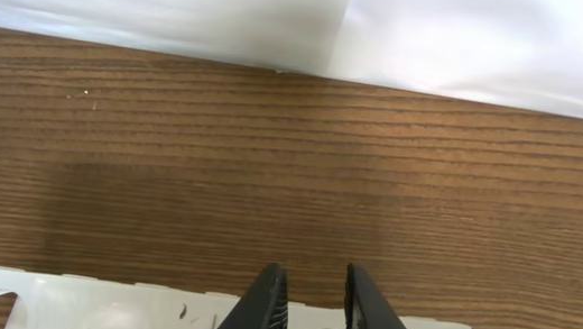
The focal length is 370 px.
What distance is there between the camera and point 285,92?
0.795 feet

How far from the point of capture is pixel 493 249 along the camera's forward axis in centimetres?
21.3

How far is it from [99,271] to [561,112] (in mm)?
312

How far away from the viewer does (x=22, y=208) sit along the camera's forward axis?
205 mm

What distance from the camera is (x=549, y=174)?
0.235 meters

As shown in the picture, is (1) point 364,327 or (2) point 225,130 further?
(2) point 225,130

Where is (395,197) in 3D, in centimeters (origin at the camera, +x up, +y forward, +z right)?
(-2.0, 22.1, 6.4)

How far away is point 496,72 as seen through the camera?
0.740 feet

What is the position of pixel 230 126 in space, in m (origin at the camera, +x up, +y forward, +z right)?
(0.023, 0.230, -0.037)

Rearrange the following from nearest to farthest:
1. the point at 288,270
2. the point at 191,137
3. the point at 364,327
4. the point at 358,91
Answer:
the point at 364,327
the point at 288,270
the point at 191,137
the point at 358,91

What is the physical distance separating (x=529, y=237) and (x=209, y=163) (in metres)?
0.202

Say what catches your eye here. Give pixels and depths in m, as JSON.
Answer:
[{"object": "rack", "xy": [116, 328], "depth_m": 0.164}]

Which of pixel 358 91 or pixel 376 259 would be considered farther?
pixel 358 91

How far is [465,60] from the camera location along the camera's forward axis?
0.221m

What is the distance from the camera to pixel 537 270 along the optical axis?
0.210m

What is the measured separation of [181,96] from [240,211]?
0.085 meters

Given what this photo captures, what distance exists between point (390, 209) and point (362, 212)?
0.018 m

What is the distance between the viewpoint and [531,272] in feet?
0.686
